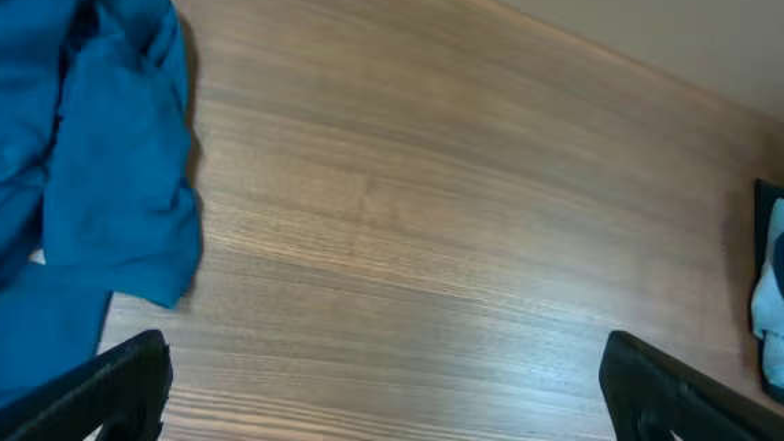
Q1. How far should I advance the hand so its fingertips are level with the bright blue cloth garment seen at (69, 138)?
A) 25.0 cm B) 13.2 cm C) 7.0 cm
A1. A

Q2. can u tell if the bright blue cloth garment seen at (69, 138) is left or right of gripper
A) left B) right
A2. A

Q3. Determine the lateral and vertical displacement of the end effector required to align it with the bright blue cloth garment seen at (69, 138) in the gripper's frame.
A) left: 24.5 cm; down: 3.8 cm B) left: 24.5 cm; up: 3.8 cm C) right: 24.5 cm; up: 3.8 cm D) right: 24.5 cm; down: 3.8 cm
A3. A

